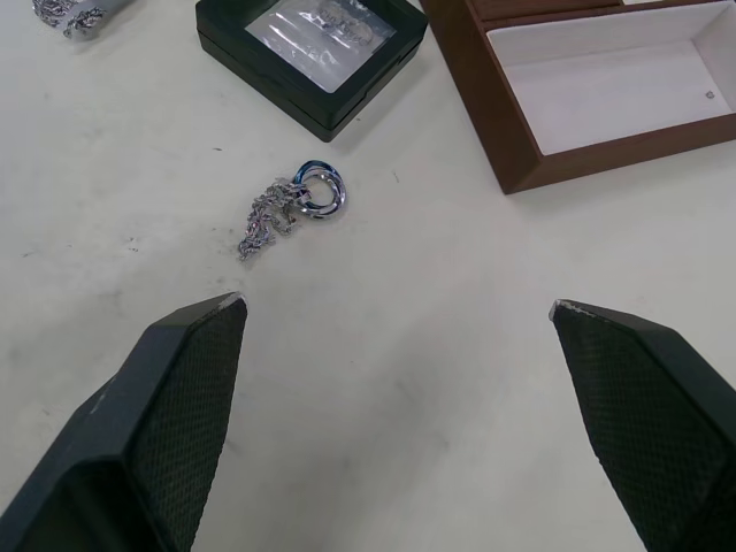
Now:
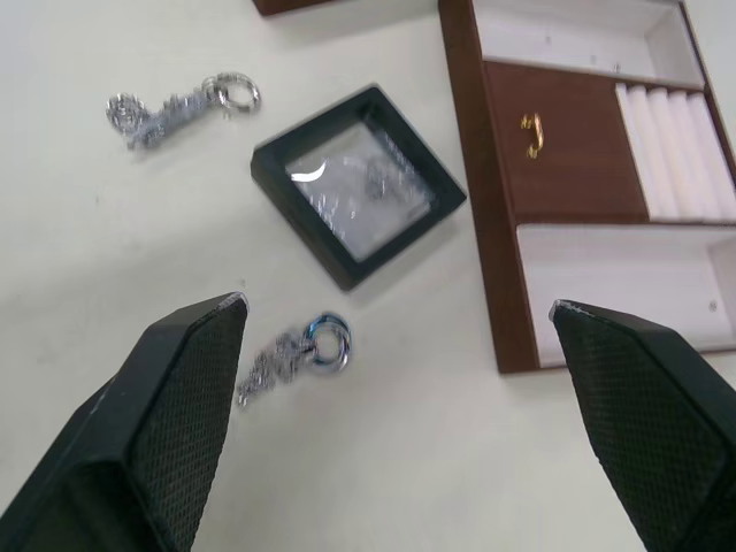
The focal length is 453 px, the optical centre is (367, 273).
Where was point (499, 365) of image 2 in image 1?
[501, 185]
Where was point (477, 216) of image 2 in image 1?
[445, 48]
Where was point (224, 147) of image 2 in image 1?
[167, 24]
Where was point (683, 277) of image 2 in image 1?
[673, 74]
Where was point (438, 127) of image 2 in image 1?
out of view
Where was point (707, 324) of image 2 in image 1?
[707, 111]
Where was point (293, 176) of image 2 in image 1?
[244, 32]
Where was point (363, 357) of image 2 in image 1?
[359, 200]
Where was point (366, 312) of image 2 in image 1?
[352, 156]
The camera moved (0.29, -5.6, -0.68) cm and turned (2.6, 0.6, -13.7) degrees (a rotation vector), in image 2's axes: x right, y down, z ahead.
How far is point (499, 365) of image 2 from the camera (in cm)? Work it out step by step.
In image 1: (501, 185)
Lens distortion: small
Without the rotation = (501, 185) rotated by (-2.6, -0.6, 13.7) degrees = (510, 239)
Disparity in y = 239 - 365 = -126 px
Pixels from centre = 239 - 273 = -34 px
Depth = (focal length * move down - pixels from centre * move ahead) / disparity = (453 * (-5.6) - (-34) * (-0.68)) / (-126) = (-2536.8 - 23.12) / (-126) = -2559.92 / (-126) = 20.3 cm
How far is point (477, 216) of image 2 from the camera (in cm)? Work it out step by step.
In image 1: (445, 48)
Lens distortion: small
Without the rotation = (445, 48) rotated by (-2.6, -0.6, 13.7) degrees = (486, 97)
Disparity in y = 97 - 216 = -119 px
Pixels from centre = 97 - 273 = -176 px
Depth = (focal length * move down - pixels from centre * move ahead) / disparity = (453 * (-5.6) - (-176) * (-0.68)) / (-119) = (-2536.8 - 119.68) / (-119) = -2656.48 / (-119) = 22.3 cm
